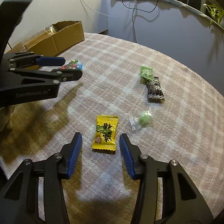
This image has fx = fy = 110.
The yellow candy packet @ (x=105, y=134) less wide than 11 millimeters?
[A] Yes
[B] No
B
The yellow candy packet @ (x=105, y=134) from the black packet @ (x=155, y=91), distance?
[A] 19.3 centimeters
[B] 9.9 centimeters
B
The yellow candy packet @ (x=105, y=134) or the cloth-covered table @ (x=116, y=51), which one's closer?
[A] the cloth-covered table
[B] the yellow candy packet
B
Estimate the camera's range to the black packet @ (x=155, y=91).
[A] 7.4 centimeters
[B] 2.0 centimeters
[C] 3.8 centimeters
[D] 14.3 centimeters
D
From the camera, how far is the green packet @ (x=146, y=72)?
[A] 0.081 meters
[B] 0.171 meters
B
